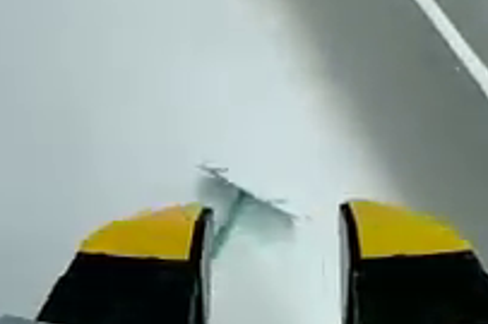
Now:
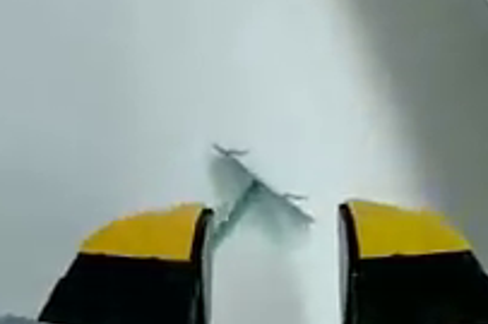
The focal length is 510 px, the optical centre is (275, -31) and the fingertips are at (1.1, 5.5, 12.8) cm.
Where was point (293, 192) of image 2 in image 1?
[280, 199]
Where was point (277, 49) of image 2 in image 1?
[241, 80]
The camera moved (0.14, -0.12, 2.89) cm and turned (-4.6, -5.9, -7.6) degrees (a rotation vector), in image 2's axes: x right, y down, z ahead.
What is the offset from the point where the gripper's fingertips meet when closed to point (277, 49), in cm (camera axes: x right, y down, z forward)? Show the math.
In image 1: (241, 80)
Lens distortion: too large to triangulate
Depth ≈ 21.4 cm
Right of the camera = (x − centre x) × depth ÷ focal length = (277 − 275) × 21.4 ÷ 510 = 0.1 cm
Down from the camera = (y − centre y) × depth ÷ focal length = (49 − (-31)) × 21.4 ÷ 510 = 3.4 cm
Offset = (right, down, depth) − fingertips = (0.1, 3.4, 21.4) − (1.1, 5.5, 12.8) = (-1.0, -2.1, 8.6) cm
Between the fingers? no
